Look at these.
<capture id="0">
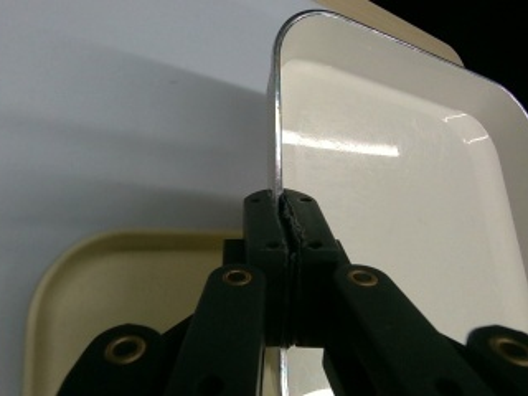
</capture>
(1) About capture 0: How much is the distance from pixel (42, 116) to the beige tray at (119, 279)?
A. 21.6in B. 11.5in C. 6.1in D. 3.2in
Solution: D
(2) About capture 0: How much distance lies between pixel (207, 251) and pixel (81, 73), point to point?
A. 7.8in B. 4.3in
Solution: B
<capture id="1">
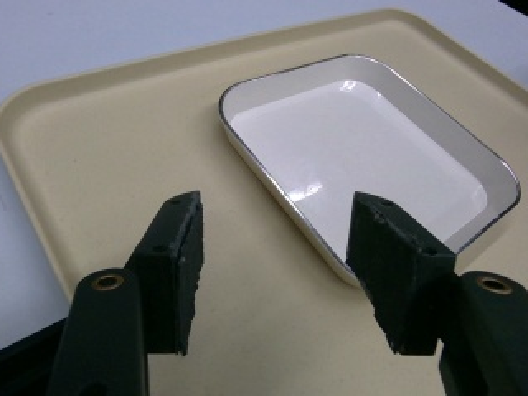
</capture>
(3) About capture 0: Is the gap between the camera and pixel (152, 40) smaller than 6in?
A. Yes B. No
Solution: B
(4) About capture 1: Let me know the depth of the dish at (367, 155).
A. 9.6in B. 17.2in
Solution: A
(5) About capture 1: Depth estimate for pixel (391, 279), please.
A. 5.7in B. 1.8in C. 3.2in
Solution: C
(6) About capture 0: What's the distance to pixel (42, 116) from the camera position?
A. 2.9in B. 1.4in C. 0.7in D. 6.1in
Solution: D
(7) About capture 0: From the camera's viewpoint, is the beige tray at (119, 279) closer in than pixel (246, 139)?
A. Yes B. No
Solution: A
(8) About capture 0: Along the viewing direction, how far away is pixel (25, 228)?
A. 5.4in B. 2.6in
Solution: A
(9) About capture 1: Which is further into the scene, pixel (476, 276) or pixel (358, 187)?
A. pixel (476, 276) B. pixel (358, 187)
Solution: B
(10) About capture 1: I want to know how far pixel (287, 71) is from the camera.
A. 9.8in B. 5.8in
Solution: A
